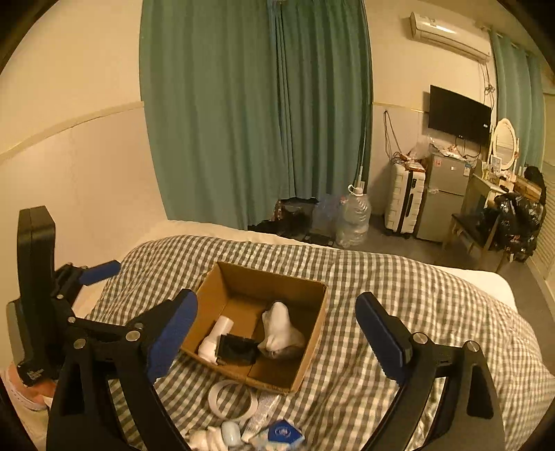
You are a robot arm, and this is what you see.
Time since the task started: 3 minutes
Question: depth of the white bottle at pixel (216, 337)
In millimetres, please.
Answer: 372 millimetres

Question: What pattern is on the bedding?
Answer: Black and white checks

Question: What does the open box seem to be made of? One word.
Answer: Cardboard

Question: How far is the point at (443, 299) away from the white bottle at pixel (216, 337), in millimetres?
Answer: 481 millimetres

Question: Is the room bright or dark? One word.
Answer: Bright

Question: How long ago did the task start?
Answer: The task started 3 minutes ago.

